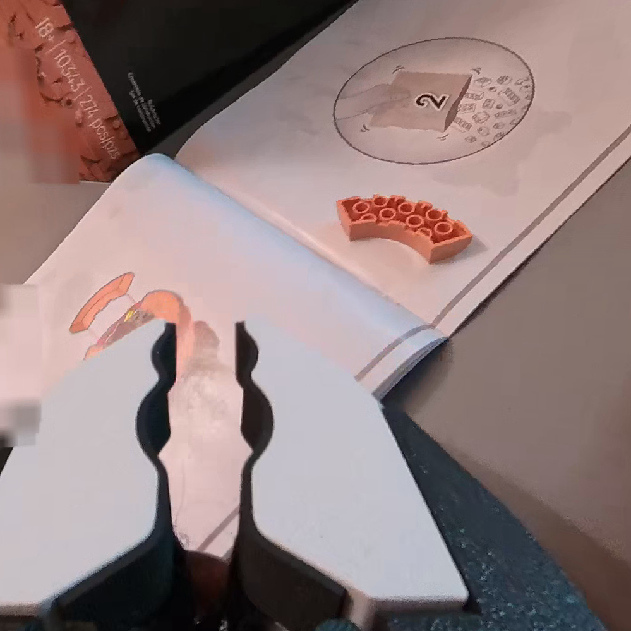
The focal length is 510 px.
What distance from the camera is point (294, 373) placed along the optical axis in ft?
0.343

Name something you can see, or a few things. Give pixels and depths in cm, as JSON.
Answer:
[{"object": "curved orange brick", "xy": [403, 226], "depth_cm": 22.4}, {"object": "open instruction booklet", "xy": [321, 160], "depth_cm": 26.5}]

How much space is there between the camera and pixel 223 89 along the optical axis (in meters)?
0.303

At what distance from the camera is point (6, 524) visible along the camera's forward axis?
0.207 ft

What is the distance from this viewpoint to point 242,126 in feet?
0.935

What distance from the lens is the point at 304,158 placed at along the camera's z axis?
0.875ft

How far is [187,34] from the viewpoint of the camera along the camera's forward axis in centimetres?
26.5

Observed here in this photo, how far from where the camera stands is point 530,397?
0.629ft

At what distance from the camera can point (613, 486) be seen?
174 millimetres
